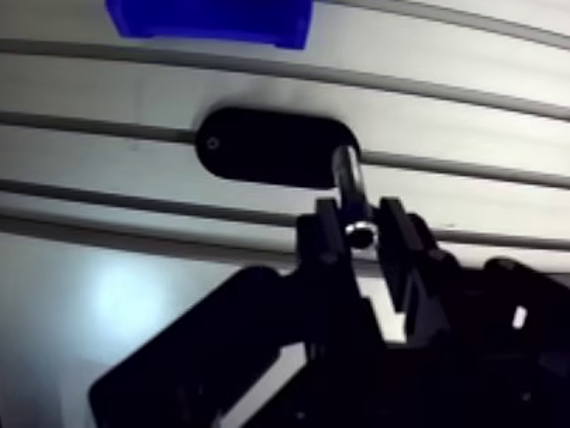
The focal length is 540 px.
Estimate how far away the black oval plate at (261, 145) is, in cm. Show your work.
Physical span ≈ 4.4 cm
Opposite edges: (272, 183), (281, 112)
Span in the image = √((281 − 272)² + (183 − 112)²) = 72 px
Depth = focal length × physical span ÷ span in the image = 540 × 4.4 ÷ 72 = 33.0 cm
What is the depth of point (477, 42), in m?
0.326
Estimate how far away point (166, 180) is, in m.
0.355
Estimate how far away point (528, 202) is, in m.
0.358
